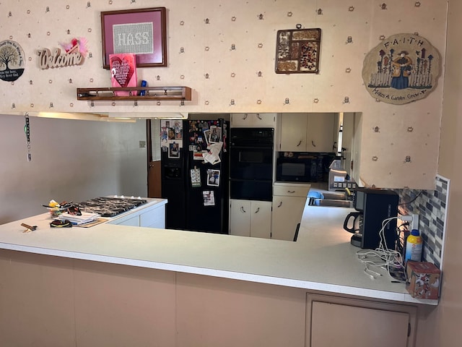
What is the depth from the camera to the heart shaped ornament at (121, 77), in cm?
189.0
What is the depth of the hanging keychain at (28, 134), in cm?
236.3
